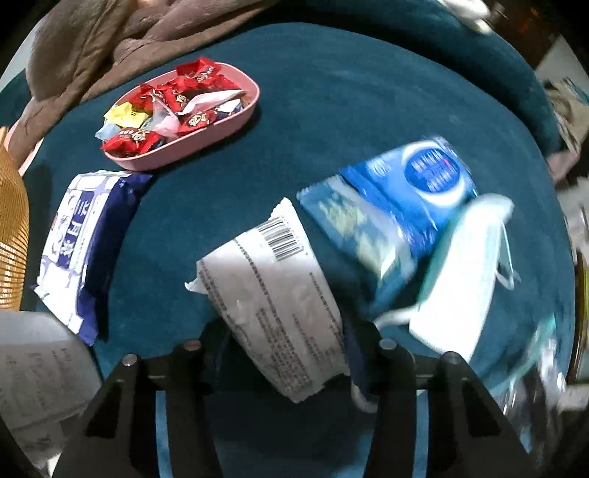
Input: What does the white packet measure across, in inches? Roughly is fine. Number only.
Output: 2
Input: Quick one: depth of the white packet, in inches? Roughly is fine. Number only.
Output: 4
